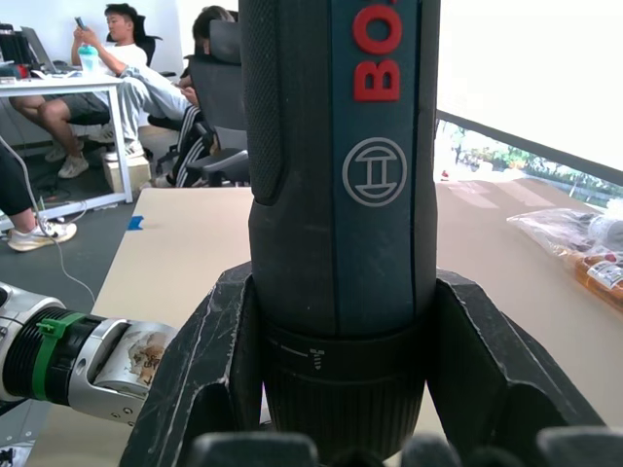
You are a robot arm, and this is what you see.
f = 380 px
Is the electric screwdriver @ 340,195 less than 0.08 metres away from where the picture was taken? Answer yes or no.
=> Yes.
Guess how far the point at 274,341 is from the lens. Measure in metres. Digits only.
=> 0.077
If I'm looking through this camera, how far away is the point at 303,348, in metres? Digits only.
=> 0.073
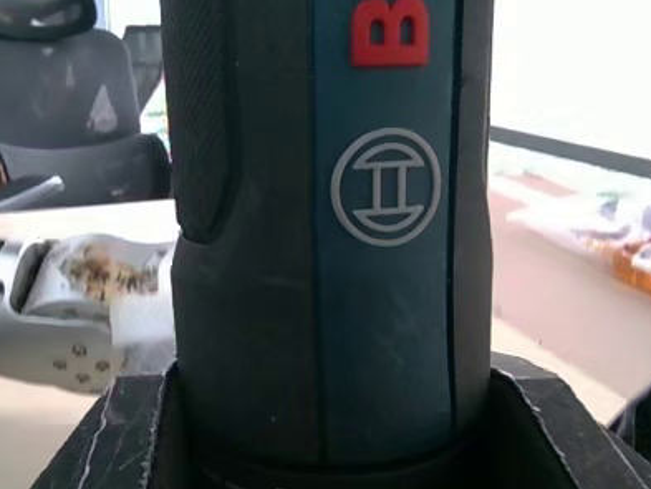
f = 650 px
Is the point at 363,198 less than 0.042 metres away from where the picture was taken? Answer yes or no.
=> No.
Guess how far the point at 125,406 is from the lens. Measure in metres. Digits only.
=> 0.072
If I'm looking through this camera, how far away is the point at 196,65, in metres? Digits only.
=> 0.066
